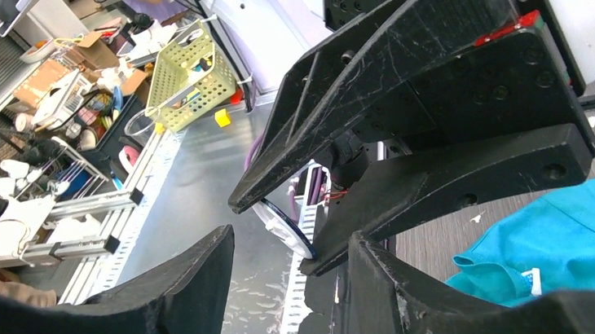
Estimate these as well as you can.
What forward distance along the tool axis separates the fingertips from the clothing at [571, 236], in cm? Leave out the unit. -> 12.7
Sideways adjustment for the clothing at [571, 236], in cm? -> right 30.2
